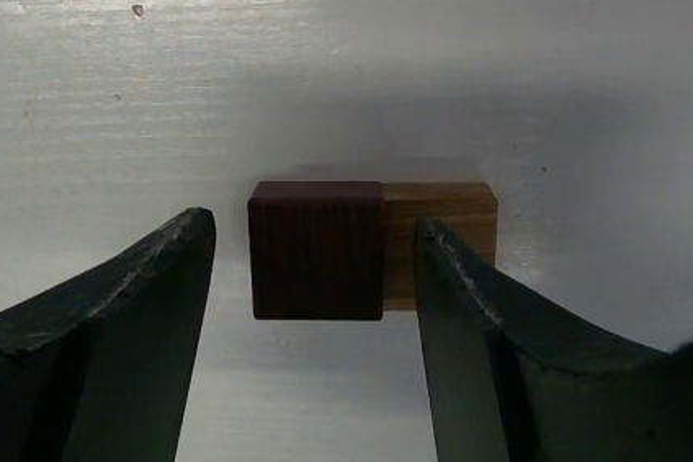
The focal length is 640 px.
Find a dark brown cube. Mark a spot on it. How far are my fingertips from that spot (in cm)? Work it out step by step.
Where the fingertips would meet: pixel (308, 229), depth ≈ 14.9 cm
Dark brown cube: pixel (314, 232), depth ≈ 14.4 cm
Ahead = object depth − fingertip depth = 14.4 − 14.9 = -0.5 cm
Right of the fingertips ≈ 0.1 cm
Down from the fingertips ≈ 0.0 cm
Total distance = √(ahead² + right² + down²) = √((-0.5)² + 0.1² + 0.0²) = 0.5 cm
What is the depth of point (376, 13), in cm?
15.7
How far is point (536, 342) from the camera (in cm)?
7.6
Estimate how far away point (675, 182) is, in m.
0.165
